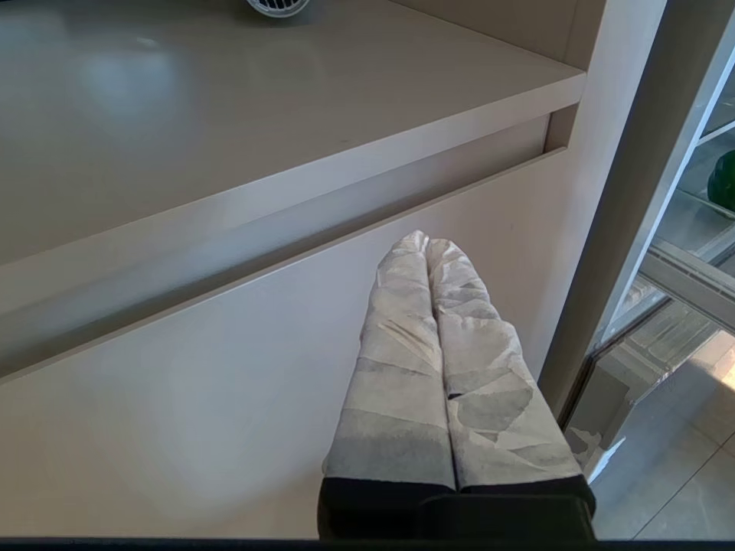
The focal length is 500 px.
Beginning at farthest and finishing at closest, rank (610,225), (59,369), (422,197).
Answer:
(610,225) → (422,197) → (59,369)

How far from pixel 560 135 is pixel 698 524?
1.360 meters

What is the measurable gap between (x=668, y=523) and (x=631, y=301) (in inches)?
40.75

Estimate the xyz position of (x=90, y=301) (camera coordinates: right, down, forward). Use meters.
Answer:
(-0.115, 0.011, 0.211)

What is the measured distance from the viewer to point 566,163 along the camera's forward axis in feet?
1.098

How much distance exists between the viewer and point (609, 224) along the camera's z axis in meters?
0.429

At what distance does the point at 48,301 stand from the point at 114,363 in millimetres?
42

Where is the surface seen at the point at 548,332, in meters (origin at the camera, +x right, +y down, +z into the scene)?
(0.181, 0.057, 0.491)

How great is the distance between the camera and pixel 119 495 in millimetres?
279

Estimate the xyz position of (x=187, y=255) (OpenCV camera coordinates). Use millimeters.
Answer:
(-79, -9, 222)

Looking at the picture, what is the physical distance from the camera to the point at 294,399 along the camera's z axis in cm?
32.0

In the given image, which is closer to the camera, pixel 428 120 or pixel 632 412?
pixel 428 120

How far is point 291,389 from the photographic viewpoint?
1.024 ft

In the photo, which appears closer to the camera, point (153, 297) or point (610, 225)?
point (153, 297)

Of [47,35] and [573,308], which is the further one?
[573,308]

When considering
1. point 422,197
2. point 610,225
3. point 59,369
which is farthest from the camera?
point 610,225

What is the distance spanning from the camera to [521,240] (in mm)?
365

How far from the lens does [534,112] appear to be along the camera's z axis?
288mm

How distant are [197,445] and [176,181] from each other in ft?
0.528

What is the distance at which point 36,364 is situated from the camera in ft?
0.691

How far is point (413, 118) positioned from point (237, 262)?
0.113 metres

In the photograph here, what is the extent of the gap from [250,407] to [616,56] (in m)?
0.303

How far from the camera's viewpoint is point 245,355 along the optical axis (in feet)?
0.896
